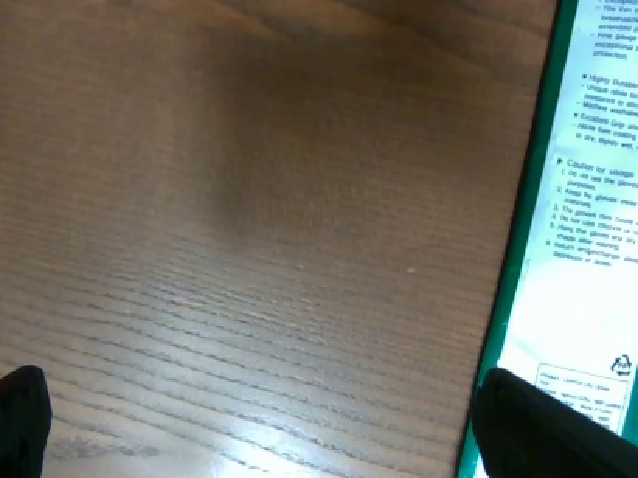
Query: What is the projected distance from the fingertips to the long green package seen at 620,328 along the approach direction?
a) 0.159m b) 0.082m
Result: b)
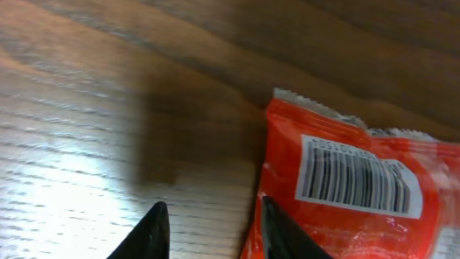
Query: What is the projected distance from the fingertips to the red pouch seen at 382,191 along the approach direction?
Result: 0.014m
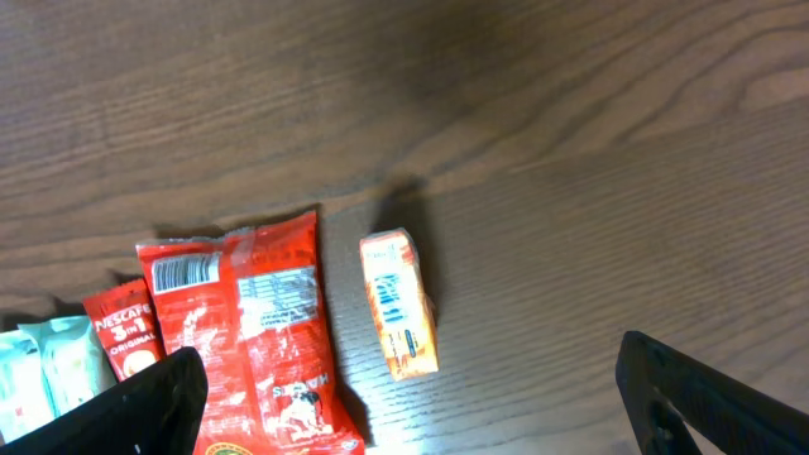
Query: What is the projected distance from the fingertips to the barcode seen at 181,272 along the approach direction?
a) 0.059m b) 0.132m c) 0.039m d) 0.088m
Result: b)
